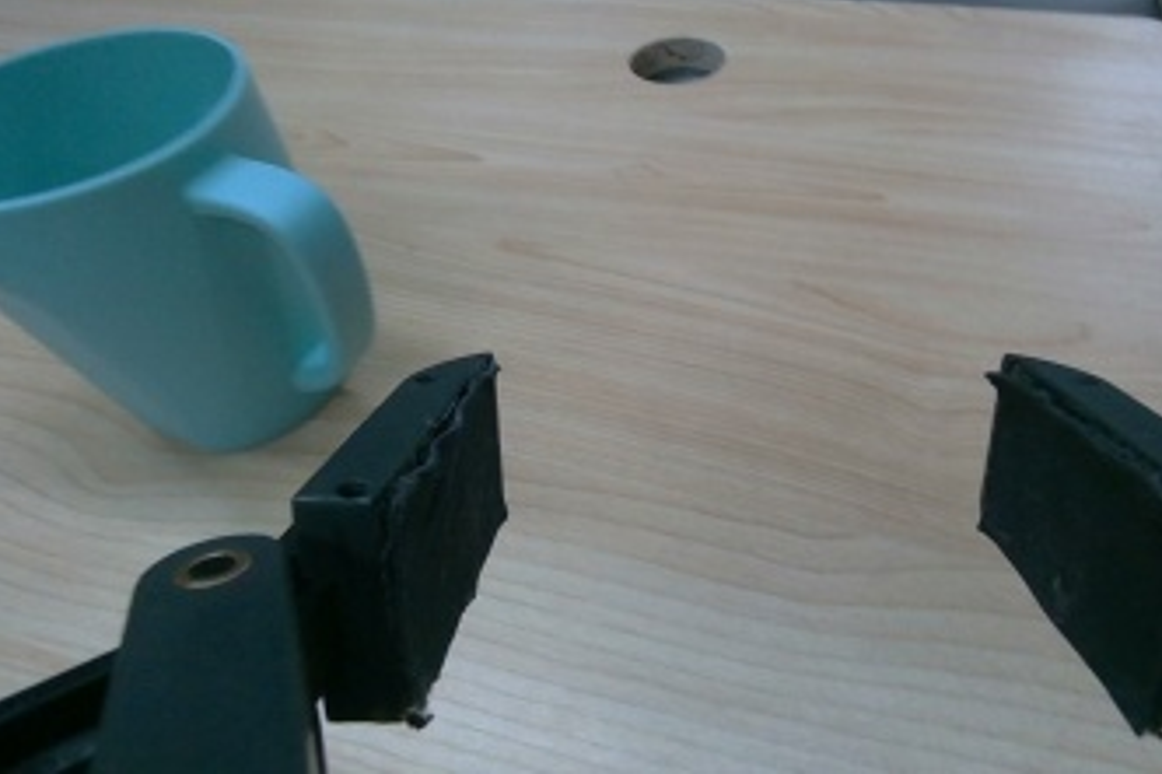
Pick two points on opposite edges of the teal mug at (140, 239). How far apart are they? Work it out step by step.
Actual size ≈ 12.4 cm
Edge pixels: (26, 54), (263, 438)
Apparent size = √((263 − 26)² + (438 − 54)²) = 451 px
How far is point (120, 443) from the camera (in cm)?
24.4
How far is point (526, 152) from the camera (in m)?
0.34
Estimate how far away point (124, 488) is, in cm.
23.1
